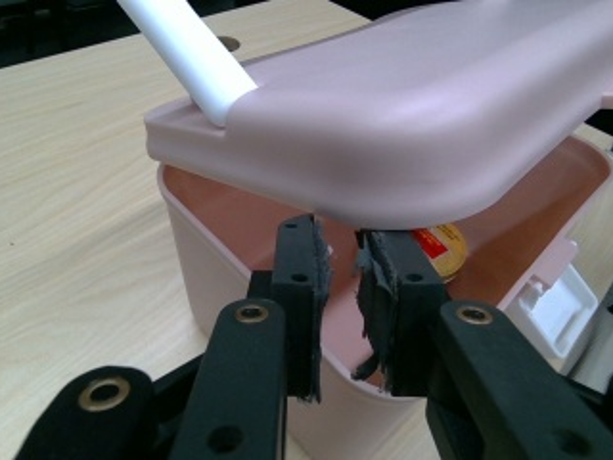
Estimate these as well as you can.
**Question:** Measure the point at <98, 345> to the point at <186, 196>, straight line. I need it in centimeters. Roughly is fine.
**Answer:** It comes to 12cm.

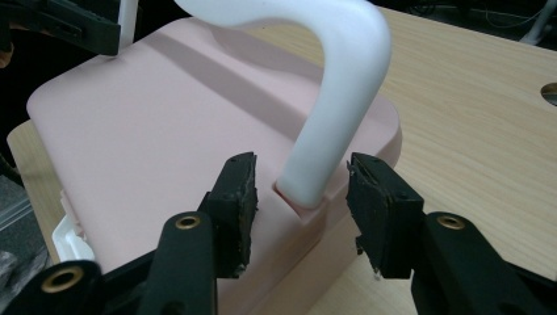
**Question:** Measure the point at <97, 29> to the point at <279, 180>, straight line. I need it in centimeters. Roughly is fine.
**Answer:** It comes to 17cm.

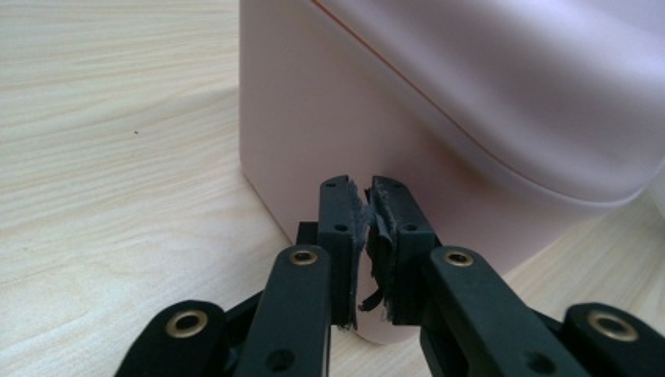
**Question:** Measure the point at <408, 179> to the point at <516, 115>, straight line. I need it in centimeters. Roughly is fine.
**Answer:** It comes to 3cm.

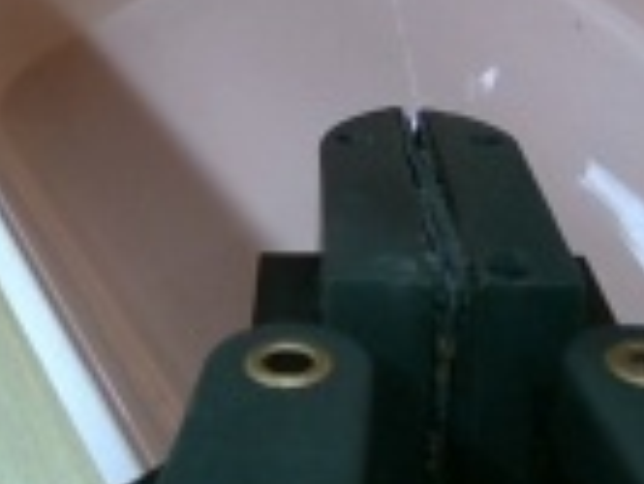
**Question:** Measure the point at <399, 438> to the point at <568, 89>, straight line. I need it in centimeters. Roughly is fine.
**Answer:** It comes to 19cm.

